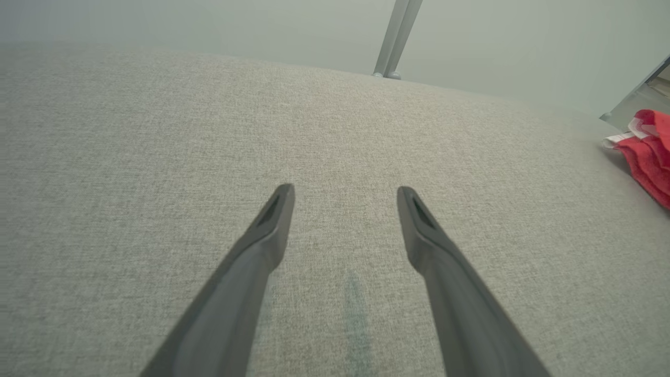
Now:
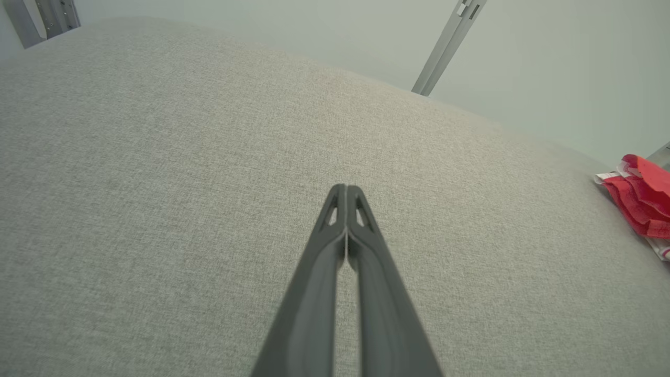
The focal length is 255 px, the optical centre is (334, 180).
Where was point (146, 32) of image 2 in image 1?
out of view
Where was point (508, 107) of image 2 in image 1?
[481, 67]
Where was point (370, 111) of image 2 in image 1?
[322, 123]
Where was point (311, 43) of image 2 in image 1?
[242, 32]
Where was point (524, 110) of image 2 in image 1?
[497, 68]
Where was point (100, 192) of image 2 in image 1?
out of view
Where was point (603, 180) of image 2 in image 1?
[615, 143]
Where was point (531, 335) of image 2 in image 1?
out of view
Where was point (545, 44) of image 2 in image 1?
out of view
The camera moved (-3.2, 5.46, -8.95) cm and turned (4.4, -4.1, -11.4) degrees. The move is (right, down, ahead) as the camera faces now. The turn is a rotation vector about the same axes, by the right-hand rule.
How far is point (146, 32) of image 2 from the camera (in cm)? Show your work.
In image 1: out of view, so can't triangulate
Depth by eye ≈ 31.7 cm
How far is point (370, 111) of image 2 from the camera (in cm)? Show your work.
In image 1: (322, 123)
Lens distortion: small
With the camera's turn undone = (322, 123) rotated by (-4.4, 4.1, 11.4) degrees = (350, 144)
Shift in y = 144 − 111 = 33 px
Pixels from centre = 144 − 180 = -36 px
Depth = (focal length × move down − pixels from centre × move ahead) / shift = (255 × 5.46 − (-36) × (-8.95)) / 33 = (1392.3 − 322.2) / 33 = 1070.1 / 33 = 32.4 cm
